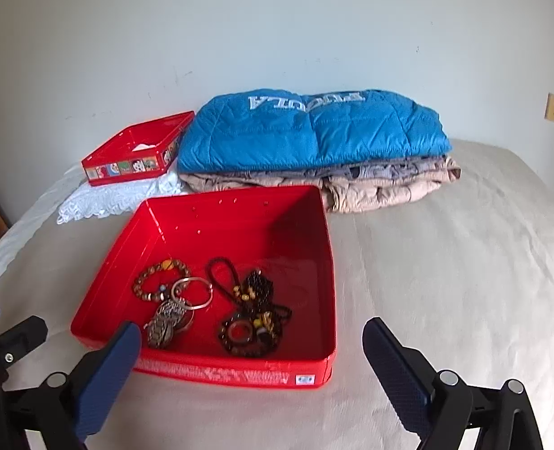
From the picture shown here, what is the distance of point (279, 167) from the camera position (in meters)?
0.431

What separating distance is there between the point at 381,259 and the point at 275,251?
5.31 inches

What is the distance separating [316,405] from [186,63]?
73.5cm

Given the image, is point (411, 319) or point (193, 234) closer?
point (411, 319)

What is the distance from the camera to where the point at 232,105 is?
19.62 inches

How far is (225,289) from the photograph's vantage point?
0.308 m

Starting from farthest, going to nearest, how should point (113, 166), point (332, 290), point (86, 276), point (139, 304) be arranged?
point (113, 166)
point (86, 276)
point (139, 304)
point (332, 290)

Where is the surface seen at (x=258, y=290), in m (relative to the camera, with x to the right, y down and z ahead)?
(-0.019, 0.070, 0.290)

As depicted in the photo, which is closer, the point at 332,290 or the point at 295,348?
the point at 332,290

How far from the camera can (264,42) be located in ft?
1.811

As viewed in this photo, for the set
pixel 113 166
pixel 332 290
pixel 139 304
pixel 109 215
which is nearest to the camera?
pixel 332 290

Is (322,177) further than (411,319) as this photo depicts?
Yes

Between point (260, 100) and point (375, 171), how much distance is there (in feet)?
0.846

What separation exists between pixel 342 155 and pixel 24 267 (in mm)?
629

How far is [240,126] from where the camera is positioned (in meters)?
0.446

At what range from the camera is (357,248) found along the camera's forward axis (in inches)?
13.52

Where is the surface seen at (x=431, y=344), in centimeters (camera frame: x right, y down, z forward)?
(15.9, 11.6, 22.9)

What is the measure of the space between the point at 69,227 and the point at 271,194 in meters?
0.437

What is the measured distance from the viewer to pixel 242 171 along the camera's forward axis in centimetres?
44.3

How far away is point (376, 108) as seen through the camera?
0.416 m

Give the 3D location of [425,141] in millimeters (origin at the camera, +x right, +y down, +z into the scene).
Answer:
(234, -132, 374)

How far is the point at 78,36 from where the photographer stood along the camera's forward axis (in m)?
0.507

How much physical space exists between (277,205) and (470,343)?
294 mm
